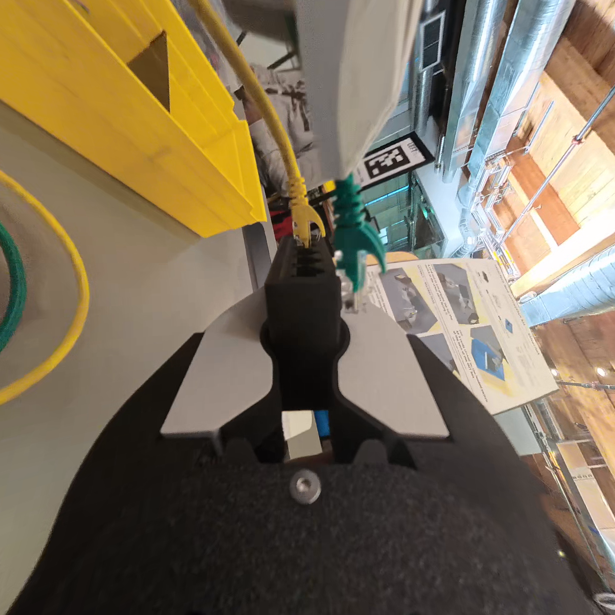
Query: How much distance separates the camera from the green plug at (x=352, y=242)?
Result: Approximately 7.6 centimetres.
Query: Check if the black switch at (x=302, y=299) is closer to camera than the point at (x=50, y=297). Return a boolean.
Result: True
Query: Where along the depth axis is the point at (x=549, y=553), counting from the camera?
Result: Approximately 4.4 centimetres.
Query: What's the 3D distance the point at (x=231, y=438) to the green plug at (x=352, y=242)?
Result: Estimated: 6.2 centimetres.
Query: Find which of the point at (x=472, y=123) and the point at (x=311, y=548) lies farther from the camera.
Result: The point at (x=472, y=123) is farther.
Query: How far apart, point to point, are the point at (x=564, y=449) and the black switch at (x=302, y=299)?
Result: Roughly 592.1 centimetres in a straight line.
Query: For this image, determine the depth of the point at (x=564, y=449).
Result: Its depth is about 394.0 centimetres.
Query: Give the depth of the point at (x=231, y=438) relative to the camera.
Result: It's roughly 6.4 centimetres from the lens.
